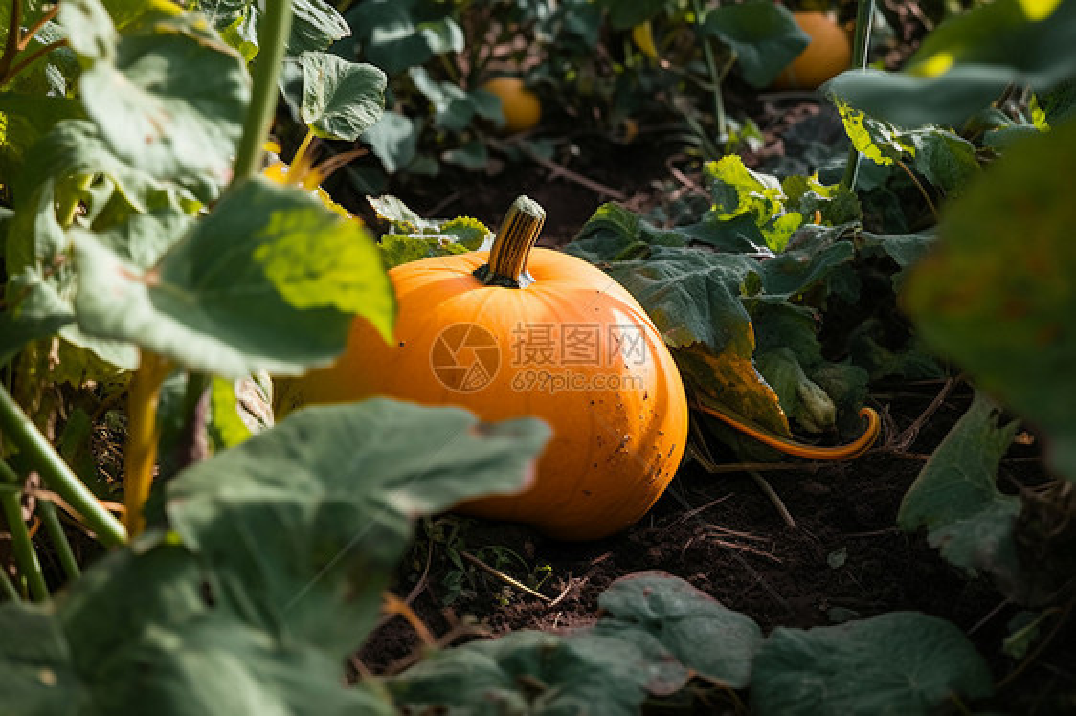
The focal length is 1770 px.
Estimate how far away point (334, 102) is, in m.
1.336
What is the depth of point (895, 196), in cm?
166.9
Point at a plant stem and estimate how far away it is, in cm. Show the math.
Pixel: (142, 437)
Opposite edges: (131, 535), (150, 353)
Apparent size = √((150 − 131)² + (535 − 353)²) = 183 px
Physical size ≈ 10.5 cm
Distance from the camera = focal length × physical size / apparent size = 1770 × 10.5 / 183 = 101.6 cm
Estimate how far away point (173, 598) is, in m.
0.932
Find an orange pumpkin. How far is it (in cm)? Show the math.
Pixel: (533, 370)
Opposite edges: (391, 274), (678, 462)
Apparent size = √((678 − 391)² + (462 − 274)²) = 343 px
Physical size ≈ 25.2 cm
Distance from the camera = focal length × physical size / apparent size = 1770 × 25.2 / 343 = 130.0 cm
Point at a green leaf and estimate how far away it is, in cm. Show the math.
Pixel: (336, 506)
Opposite edges: (209, 563), (538, 422)
Apparent size = √((538 − 209)² + (563 − 422)²) = 358 px
Physical size ≈ 18.6 cm
Distance from the camera = focal length × physical size / apparent size = 1770 × 18.6 / 358 = 92.0 cm
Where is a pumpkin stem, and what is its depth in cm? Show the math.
Pixel: (514, 246)
Opposite edges: (498, 284), (533, 200)
Apparent size = √((533 − 498)² + (284 − 200)²) = 91 px
Physical size ≈ 6.9 cm
Distance from the camera = focal length × physical size / apparent size = 1770 × 6.9 / 91 = 134.2 cm
